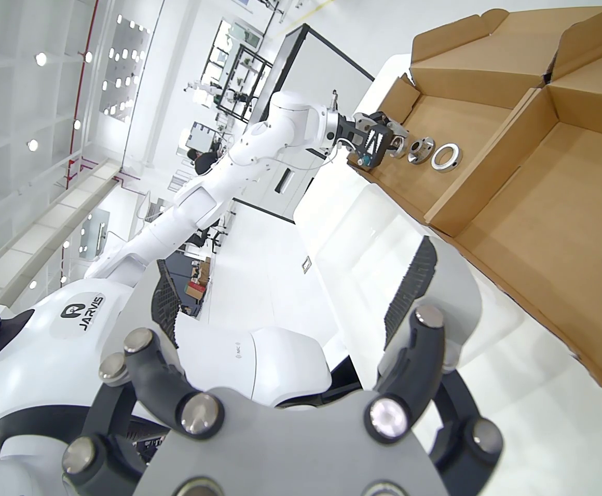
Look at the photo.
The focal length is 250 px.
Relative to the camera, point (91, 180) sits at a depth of 5.17 m.
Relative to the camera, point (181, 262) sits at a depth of 4.98 m.
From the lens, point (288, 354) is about 0.56 m away.
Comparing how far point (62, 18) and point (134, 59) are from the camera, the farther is point (134, 59).
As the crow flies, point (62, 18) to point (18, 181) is 2.75 m.
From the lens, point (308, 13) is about 4.31 m away.
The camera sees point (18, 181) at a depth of 3.83 m.
